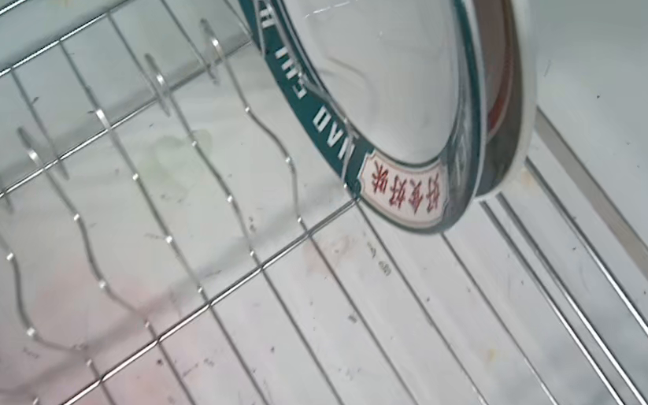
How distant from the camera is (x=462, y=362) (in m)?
0.295

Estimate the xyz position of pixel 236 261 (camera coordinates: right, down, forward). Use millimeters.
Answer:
(-47, 32, 318)

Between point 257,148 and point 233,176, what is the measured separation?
21 mm

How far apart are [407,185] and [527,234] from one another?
106 mm

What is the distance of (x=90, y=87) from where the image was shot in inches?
13.70

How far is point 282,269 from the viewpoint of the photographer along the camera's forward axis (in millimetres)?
315

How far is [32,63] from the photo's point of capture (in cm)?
35.5

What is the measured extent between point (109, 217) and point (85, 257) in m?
0.024

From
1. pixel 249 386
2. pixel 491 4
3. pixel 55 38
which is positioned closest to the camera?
pixel 491 4

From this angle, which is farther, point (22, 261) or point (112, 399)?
point (22, 261)

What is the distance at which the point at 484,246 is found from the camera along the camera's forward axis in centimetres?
30.6

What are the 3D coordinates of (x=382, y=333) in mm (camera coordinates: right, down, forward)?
(36, 70, 302)

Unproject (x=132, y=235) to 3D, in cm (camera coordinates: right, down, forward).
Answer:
(-10.7, 1.8, 32.7)

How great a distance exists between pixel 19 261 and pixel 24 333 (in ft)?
0.124

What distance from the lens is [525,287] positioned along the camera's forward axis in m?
0.299

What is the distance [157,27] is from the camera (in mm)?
352

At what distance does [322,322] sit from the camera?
30.7cm

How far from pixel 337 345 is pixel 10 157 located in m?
0.220

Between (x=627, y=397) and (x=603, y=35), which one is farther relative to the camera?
(x=603, y=35)

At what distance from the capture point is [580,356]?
0.947 ft

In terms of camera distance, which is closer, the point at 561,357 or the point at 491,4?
the point at 491,4

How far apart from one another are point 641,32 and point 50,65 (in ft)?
1.240

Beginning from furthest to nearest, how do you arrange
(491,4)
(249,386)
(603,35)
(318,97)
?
(603,35)
(249,386)
(318,97)
(491,4)
